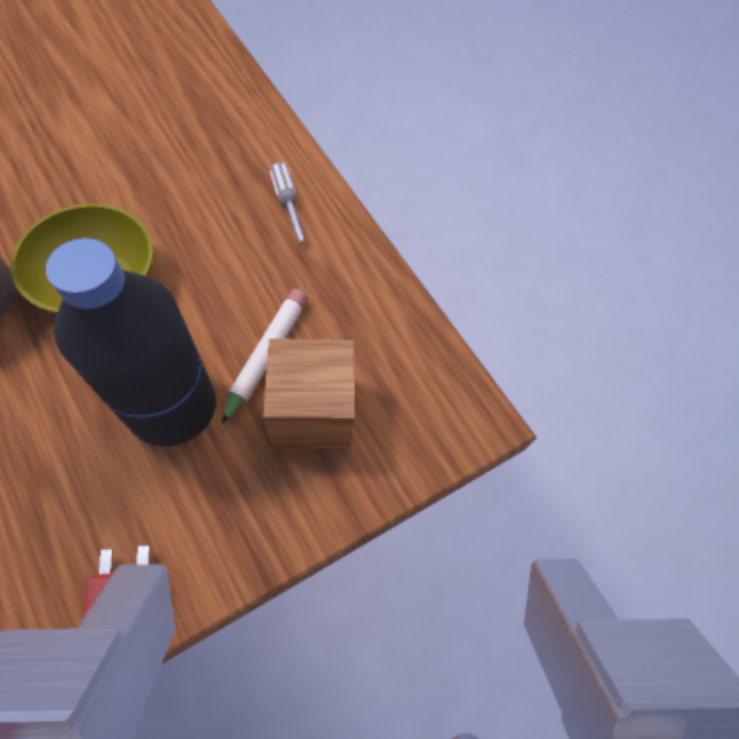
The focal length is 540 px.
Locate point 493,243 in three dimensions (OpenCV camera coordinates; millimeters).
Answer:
(346, -345, 1552)

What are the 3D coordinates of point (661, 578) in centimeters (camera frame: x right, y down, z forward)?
(63.2, 45.6, 114.4)

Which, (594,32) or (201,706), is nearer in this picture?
(201,706)

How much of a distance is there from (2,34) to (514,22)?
1.945 m

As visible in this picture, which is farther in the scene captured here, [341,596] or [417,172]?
[417,172]

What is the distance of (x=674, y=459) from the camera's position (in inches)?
50.36

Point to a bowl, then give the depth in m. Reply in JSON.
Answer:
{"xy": [70, 227], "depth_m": 0.423}

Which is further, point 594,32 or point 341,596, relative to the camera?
point 594,32

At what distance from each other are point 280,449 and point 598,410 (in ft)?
3.740

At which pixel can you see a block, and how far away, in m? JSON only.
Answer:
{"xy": [309, 394], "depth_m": 0.333}

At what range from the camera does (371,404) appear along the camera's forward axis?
1.291ft

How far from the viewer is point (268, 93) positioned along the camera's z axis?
542 millimetres

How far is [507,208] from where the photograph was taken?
63.74 inches

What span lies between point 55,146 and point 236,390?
303 millimetres

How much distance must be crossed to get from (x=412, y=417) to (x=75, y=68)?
0.473m

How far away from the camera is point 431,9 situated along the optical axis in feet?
6.694

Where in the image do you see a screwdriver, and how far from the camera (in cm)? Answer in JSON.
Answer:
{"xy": [287, 195], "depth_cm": 46.3}

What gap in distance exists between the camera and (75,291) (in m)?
0.241

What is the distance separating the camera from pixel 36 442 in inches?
14.25

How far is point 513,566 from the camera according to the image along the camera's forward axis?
44.62 inches

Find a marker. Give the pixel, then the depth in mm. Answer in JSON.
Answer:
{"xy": [257, 357], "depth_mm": 389}

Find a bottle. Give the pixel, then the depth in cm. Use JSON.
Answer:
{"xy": [130, 344], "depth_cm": 27.0}
